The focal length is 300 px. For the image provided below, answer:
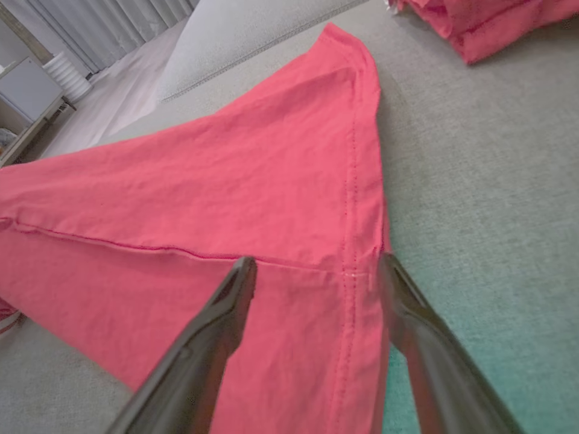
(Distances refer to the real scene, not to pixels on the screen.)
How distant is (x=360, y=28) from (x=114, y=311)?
1.011 ft

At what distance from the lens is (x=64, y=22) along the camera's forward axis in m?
3.190

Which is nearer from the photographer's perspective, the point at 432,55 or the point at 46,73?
the point at 432,55

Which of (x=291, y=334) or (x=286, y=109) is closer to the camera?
(x=291, y=334)

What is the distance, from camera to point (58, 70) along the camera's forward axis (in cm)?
278.3

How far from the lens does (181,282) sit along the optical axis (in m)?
0.168

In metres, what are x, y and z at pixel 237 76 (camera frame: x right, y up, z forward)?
(-0.058, 0.159, 0.354)

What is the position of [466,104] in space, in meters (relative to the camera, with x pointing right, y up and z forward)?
(0.102, 0.065, 0.169)

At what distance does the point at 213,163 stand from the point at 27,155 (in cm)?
312.2

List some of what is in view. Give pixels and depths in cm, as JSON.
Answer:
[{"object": "red hem", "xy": [360, 264], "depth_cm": 13.3}]

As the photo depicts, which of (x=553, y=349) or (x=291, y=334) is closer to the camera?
(x=553, y=349)

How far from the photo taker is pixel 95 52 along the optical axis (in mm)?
3395

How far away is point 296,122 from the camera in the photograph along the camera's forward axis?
209 mm

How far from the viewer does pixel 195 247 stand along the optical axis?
17.3cm

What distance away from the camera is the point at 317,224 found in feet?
0.508

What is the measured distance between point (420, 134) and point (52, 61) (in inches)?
140.48

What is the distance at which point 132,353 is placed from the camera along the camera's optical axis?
162mm

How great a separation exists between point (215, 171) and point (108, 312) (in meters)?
0.106
